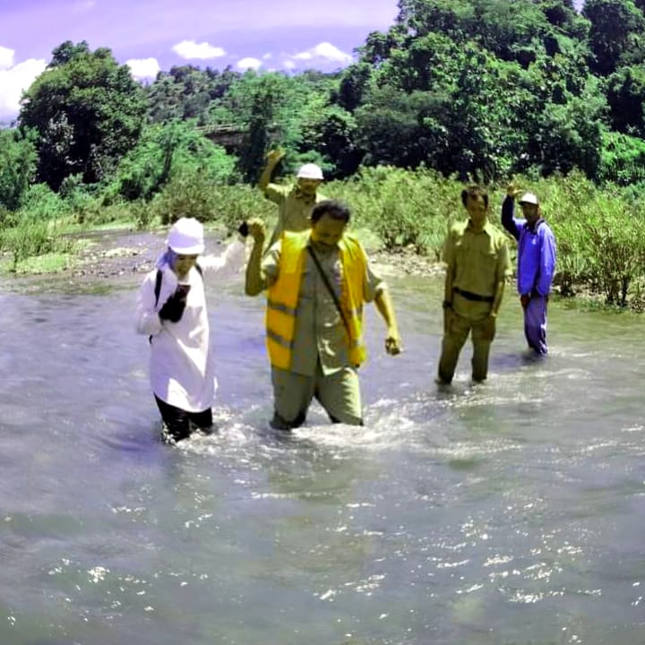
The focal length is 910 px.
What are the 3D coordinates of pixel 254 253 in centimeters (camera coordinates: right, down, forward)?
(-40, -42, 545)

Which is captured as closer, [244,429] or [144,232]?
[244,429]

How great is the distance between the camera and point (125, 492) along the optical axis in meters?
5.14

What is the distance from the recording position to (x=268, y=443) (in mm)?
6012

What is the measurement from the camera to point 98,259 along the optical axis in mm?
20281

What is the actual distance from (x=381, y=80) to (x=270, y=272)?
39540 millimetres

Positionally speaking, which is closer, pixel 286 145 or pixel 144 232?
pixel 144 232

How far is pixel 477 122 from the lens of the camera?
3369 centimetres

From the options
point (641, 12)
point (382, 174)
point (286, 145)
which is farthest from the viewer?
point (641, 12)

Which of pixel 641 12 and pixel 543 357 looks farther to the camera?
pixel 641 12

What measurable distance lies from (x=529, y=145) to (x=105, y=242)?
16.3m

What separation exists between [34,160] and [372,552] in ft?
139

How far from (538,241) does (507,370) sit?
1252mm

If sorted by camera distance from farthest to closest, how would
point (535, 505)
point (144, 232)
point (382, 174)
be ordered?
point (144, 232), point (382, 174), point (535, 505)

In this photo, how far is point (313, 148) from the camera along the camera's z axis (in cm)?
4112

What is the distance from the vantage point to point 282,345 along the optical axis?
5676mm

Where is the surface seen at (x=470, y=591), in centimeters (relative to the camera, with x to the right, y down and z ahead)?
(62, 112, 379)

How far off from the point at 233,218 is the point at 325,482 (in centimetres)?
2144

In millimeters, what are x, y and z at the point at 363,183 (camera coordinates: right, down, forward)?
(1035, -3538, 23125)

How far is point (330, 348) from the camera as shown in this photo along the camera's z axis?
5.64 meters

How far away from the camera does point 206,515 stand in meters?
4.76

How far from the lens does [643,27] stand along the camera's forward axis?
5862 centimetres

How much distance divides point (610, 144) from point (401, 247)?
20.3 metres
